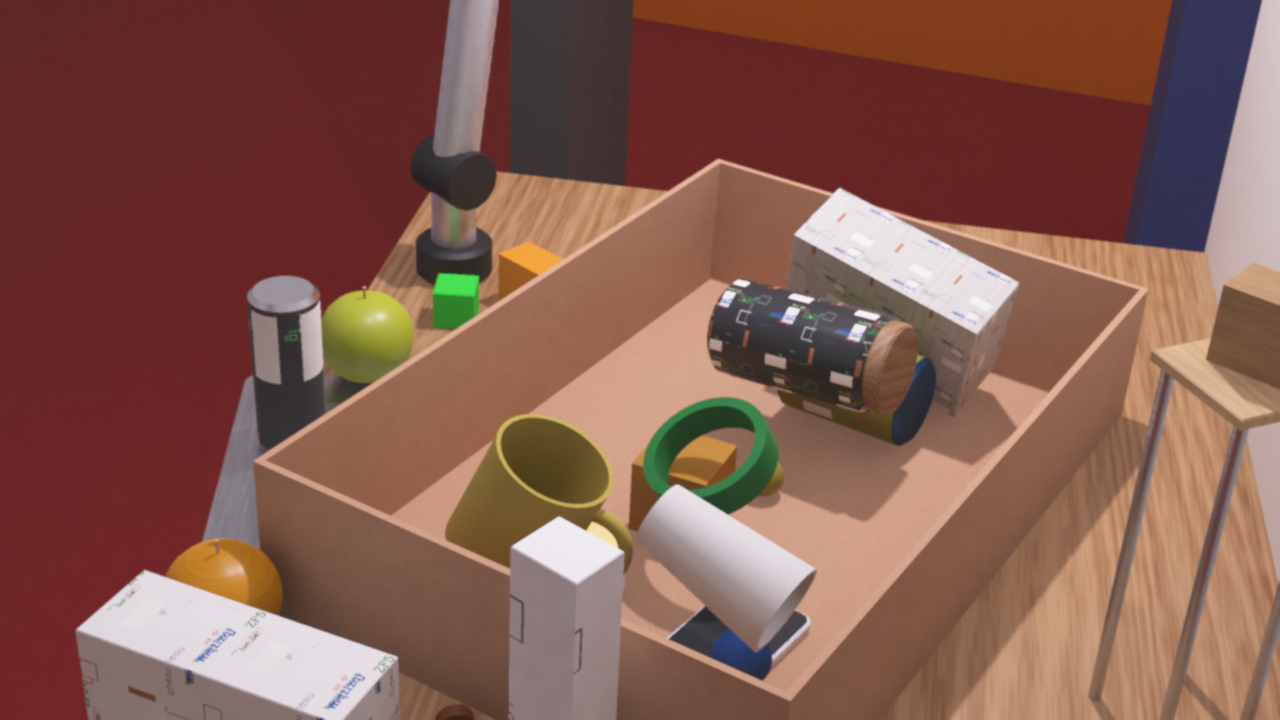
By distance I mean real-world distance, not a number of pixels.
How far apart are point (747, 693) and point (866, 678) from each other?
0.408 feet

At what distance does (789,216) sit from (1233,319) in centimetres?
60.8

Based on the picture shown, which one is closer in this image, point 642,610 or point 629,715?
point 629,715

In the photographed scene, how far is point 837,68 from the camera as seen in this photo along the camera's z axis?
4.32 m

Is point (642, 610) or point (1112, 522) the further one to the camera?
point (1112, 522)

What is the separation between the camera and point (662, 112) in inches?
159.09

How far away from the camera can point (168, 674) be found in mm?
1082

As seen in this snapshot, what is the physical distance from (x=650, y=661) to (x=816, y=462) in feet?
1.32

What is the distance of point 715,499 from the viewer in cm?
123.4

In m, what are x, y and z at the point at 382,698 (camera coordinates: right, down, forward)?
(-0.154, 0.203, 1.086)

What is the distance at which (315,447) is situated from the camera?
1.23 m

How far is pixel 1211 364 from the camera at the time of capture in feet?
3.48

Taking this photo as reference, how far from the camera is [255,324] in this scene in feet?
4.43

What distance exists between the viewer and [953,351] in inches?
56.30

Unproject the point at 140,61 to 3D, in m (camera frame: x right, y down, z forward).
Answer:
(-1.145, -0.684, 4.159)

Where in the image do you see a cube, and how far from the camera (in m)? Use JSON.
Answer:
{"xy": [455, 300], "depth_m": 1.569}

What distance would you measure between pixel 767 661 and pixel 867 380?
267mm

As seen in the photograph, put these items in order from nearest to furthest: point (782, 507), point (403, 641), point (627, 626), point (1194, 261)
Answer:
point (627, 626)
point (403, 641)
point (782, 507)
point (1194, 261)

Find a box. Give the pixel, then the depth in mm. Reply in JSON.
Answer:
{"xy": [907, 288], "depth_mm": 1428}
